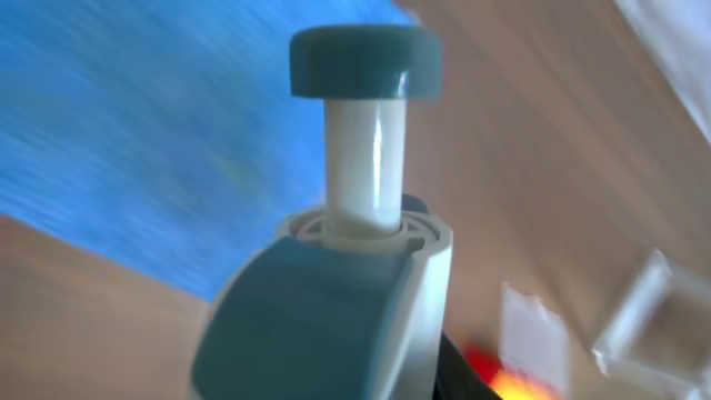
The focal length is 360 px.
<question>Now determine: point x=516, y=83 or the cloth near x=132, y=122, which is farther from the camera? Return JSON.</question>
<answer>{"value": "point x=516, y=83"}</answer>
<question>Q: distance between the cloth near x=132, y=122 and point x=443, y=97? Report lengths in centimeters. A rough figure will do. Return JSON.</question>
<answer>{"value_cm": 28}</answer>
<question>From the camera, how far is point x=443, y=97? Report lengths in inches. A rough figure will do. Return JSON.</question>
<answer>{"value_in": 14}</answer>
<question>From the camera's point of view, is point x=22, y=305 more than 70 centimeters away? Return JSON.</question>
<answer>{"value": false}</answer>
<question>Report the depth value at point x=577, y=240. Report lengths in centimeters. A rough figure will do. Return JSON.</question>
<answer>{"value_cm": 46}</answer>
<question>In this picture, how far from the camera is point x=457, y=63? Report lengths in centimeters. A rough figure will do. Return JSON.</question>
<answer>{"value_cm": 35}</answer>
